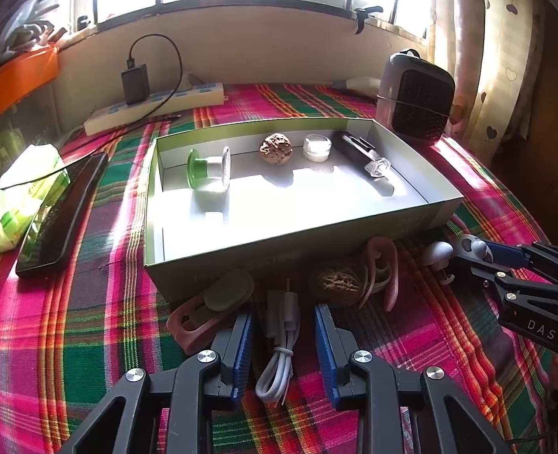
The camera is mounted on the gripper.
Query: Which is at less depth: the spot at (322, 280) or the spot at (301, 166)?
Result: spot at (322, 280)
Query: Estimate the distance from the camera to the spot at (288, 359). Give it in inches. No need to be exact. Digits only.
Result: 4
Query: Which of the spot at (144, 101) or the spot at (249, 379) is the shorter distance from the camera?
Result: spot at (249, 379)
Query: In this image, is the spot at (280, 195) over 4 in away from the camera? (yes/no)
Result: yes
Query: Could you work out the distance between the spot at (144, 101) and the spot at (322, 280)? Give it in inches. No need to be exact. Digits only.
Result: 16
